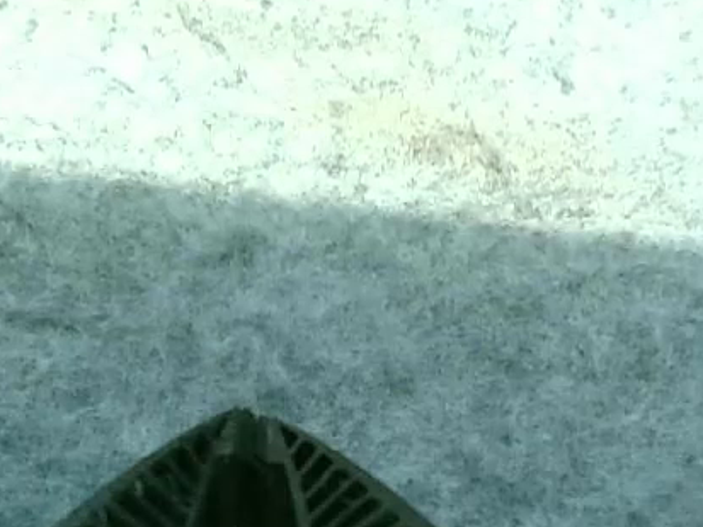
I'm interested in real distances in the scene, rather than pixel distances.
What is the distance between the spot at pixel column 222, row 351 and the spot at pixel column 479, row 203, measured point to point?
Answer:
7.4 centimeters or so.
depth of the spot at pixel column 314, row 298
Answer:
I'd estimate 17.8 centimeters.
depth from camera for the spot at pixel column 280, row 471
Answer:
The depth is 10.8 centimeters.
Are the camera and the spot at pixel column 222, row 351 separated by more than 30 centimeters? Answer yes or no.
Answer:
no
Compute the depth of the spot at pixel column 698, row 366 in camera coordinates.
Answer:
The depth is 18.0 centimeters.
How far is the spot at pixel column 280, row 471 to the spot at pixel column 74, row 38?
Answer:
Roughly 14.9 centimeters.
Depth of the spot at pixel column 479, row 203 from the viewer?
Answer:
Estimated at 19.5 centimeters.
